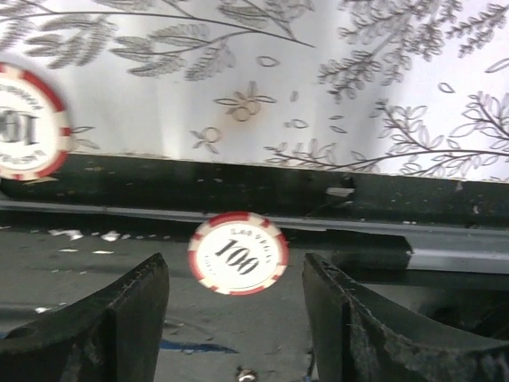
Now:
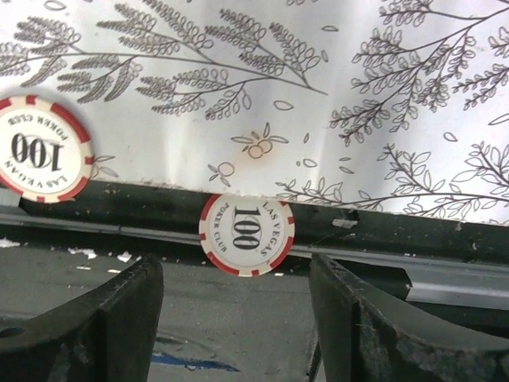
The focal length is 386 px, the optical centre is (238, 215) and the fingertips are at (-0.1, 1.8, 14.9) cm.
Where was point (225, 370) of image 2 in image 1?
[223, 352]
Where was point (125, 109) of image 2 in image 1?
[101, 73]
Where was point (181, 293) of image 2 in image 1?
[173, 273]
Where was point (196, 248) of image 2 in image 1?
[188, 225]
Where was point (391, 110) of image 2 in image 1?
[382, 61]
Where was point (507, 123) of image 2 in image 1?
[506, 70]
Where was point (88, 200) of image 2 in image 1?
[69, 177]
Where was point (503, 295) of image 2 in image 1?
[507, 258]
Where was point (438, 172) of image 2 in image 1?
[435, 128]
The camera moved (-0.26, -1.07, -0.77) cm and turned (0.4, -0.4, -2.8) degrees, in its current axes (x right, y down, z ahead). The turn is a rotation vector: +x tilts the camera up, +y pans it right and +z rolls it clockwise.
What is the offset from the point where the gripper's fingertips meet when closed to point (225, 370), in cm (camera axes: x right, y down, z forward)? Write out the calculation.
Same point in image 1: (223, 352)
Lens distortion: small
With the camera's turn undone = (223, 352) rotated by (-0.4, 0.4, 2.8) degrees = (219, 354)
Disparity in y = 354 - 370 = -16 px
Pixels from centre = 354 - 215 = 139 px
Depth = (focal length * move down - pixels from centre * move ahead) / disparity = (386 * (-1.07) - 139 * (-0.77)) / (-16) = (-413.02 - (-107.03)) / (-16) = -305.99 / (-16) = 19.1 cm
Right of the camera = (x - centre x) * depth / focal length = (225 - 238) * 19.1 / 386 = -0.6 cm
Down from the camera = (y - centre y) * depth / focal length = (370 - 215) * 19.1 / 386 = 7.7 cm
From the fingertips = (right, down, depth) - fingertips = (-0.6, 7.7, 19.1) - (-0.1, 1.8, 14.9) = (-0.5, 5.9, 4.2) cm
Would the fingertips close on that exact spot? no
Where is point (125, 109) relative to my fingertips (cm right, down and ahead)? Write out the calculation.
Same point in image 1: (101, 73)
Lens distortion: small
With the camera's turn undone = (101, 73) rotated by (-0.4, 0.4, 2.8) degrees = (111, 70)
Disparity in y = 70 - 109 = -39 px
Pixels from centre = 70 - 215 = -145 px
Depth = (focal length * move down - pixels from centre * move ahead) / disparity = (386 * (-1.07) - (-145) * (-0.77)) / (-39) = (-413.02 - 111.65) / (-39) = -524.67 / (-39) = 13.5 cm
Right of the camera = (x - centre x) * depth / focal length = (125 - 238) * 13.5 / 386 = -4.0 cm
Down from the camera = (y - centre y) * depth / focal length = (109 - 215) * 13.5 / 386 = -3.7 cm
From the fingertips = (right, down, depth) - fingertips = (-4.0, -3.7, 13.5) - (-0.1, 1.8, 14.9) = (-3.9, -5.5, -1.4) cm
Would the fingertips close on that exact spot? no
